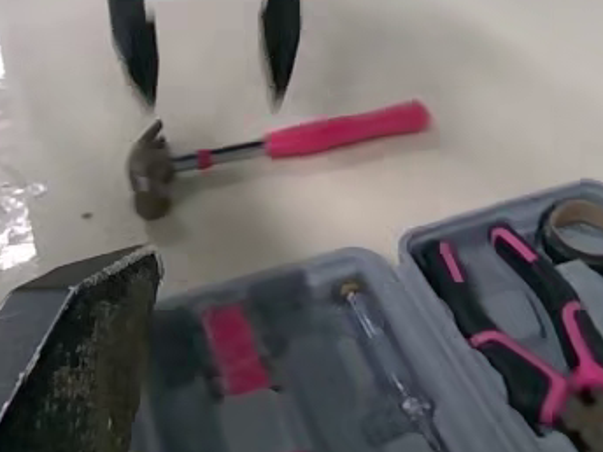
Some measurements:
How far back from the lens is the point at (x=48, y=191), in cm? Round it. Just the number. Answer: 40
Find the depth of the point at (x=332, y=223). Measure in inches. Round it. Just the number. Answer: 14
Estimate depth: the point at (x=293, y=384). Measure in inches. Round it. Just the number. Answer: 11
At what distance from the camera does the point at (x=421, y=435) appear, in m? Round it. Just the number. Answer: 0.24
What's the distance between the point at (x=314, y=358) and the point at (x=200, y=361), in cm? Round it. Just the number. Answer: 5
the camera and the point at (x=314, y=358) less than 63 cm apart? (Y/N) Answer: Y
